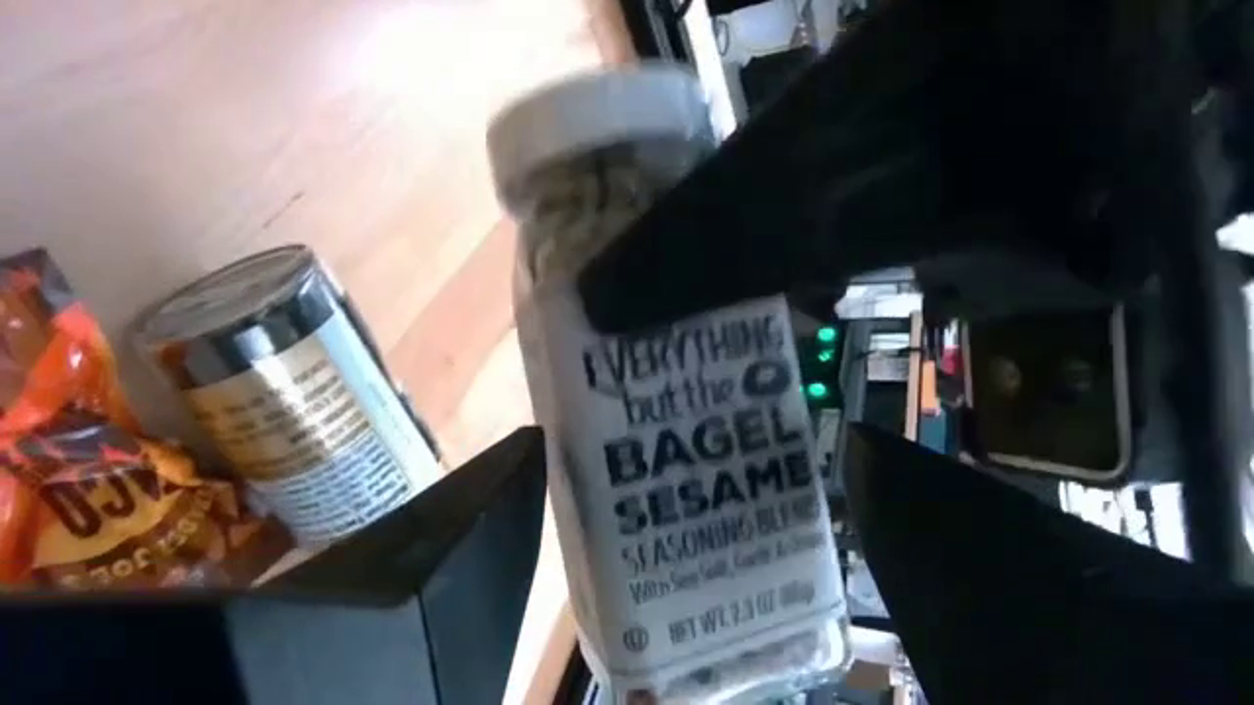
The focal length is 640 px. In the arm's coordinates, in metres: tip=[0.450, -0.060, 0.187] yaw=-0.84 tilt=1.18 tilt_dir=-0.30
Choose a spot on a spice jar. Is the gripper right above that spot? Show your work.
Spice jar: pixel (706, 451)
Spot straight below the gripper: (684, 461)
Offset right in the picture ≈ -0.004 m
Offset up in the picture ≈ 0.002 m
Picture right, in the arm's axes = (cos(yaw), sin(yaw)) = (cos(-0.84), sin(-0.84)) = (0.667, -0.745)
Picture up, in the arm's axes = (-sin(yaw), cos(yaw)) = (0.745, 0.667)
Move = offset right × picture right + offset up × picture up = -0.004 × (0.667, -0.745) + 0.002 × (0.745, 0.667) = (-0.001, 0.004) m
New position = tip + move = (0.450, -0.060) + (-0.001, 0.004) = (0.449, -0.056) m
Length of the move = √((-0.001)² + 0.004²) = 0.004 m
Lined up (within 0.02 m)? 0.004 < 0.02, so yes
